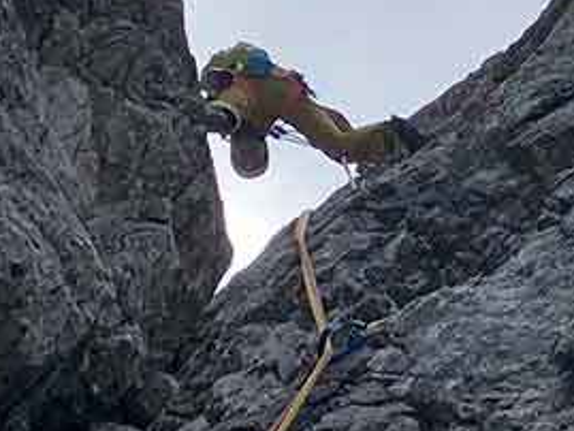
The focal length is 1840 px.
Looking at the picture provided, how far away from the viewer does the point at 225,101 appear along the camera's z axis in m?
15.9

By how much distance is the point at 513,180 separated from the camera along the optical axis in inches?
491

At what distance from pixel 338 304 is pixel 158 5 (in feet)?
13.2

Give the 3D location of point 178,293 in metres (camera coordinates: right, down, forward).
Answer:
(-0.87, 0.62, 14.75)

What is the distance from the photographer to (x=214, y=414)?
40.6 feet

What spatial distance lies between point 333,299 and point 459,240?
37.7 inches

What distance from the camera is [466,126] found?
13.6m

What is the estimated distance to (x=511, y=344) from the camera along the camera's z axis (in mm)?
10479

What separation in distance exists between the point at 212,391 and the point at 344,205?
1.94 m

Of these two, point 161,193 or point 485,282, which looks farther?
point 161,193

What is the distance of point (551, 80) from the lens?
13028mm

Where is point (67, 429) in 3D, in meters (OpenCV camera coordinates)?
(-1.58, 1.54, 13.22)

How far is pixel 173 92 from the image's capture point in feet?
49.8

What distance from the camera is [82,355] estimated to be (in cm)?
1259

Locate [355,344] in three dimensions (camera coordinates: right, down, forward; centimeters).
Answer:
(42, 79, 1135)

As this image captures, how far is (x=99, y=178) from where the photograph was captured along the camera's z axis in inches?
561

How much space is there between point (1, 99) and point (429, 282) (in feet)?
10.6

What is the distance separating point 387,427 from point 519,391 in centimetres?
83

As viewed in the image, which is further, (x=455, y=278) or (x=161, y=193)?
(x=161, y=193)

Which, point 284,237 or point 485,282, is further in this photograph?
point 284,237

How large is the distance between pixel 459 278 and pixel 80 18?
417 centimetres
